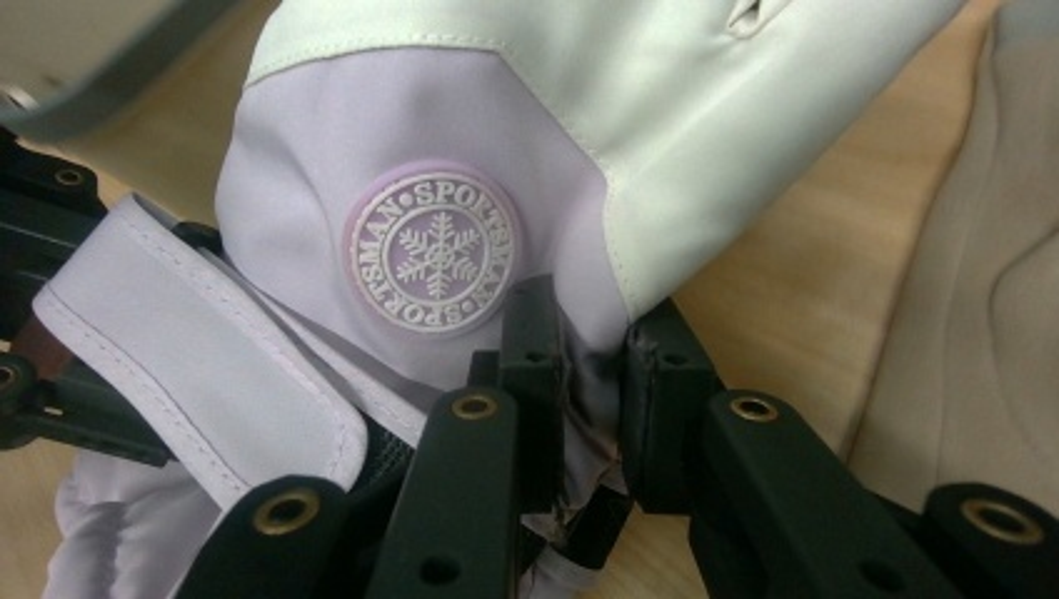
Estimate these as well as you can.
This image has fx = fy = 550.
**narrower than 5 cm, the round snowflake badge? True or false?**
true

